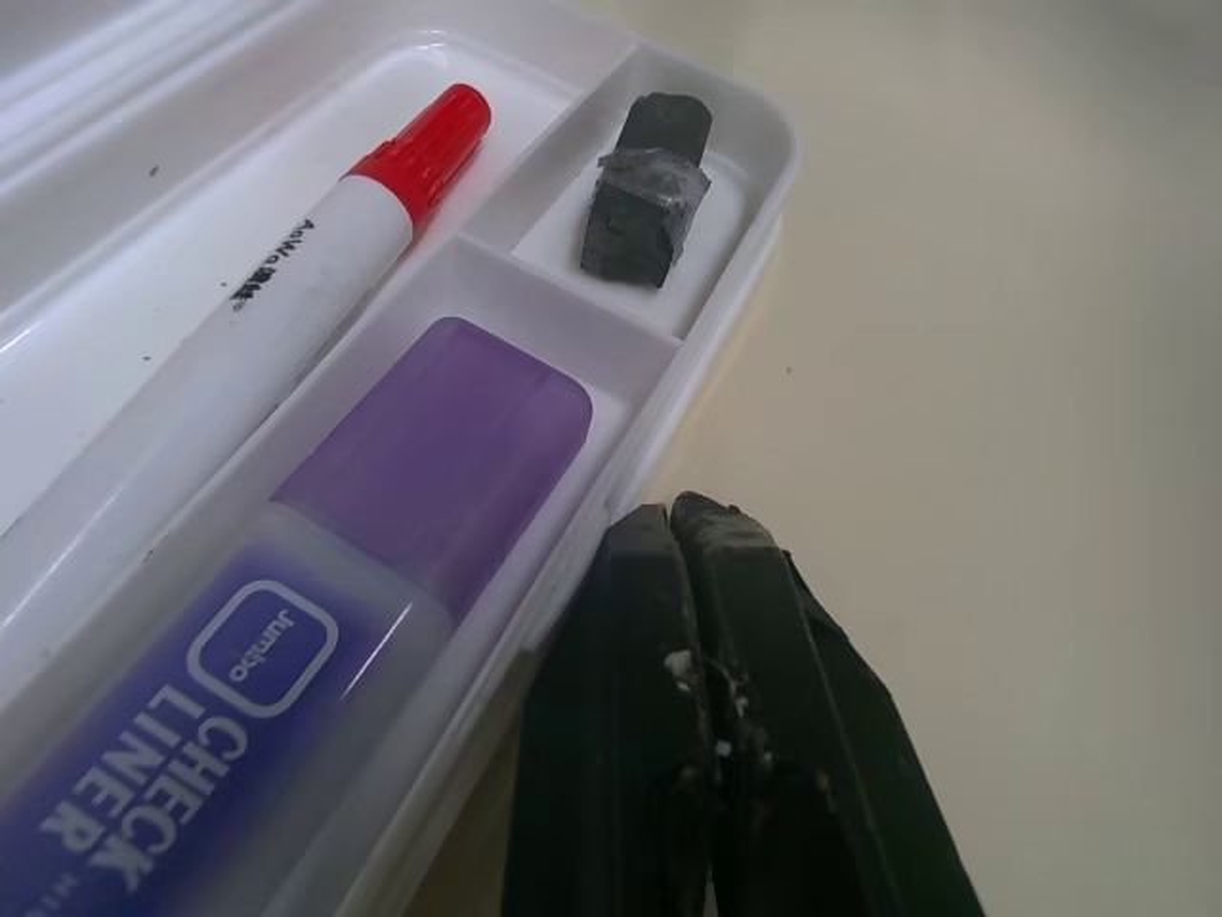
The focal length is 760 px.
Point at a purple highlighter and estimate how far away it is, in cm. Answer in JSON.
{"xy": [218, 753], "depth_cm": 6.6}
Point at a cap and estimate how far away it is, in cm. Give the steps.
Pixel: (440, 469)
Edges: (365, 400), (533, 516)
Span in pixels = √((533 − 365)² + (516 − 400)²) = 204 px
Actual span ≈ 2.5 cm
Depth = focal length × actual span ÷ span in pixels = 760 × 2.5 ÷ 204 = 9.3 cm
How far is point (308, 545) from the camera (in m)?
0.08
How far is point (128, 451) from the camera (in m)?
0.09
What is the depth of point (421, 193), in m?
0.12
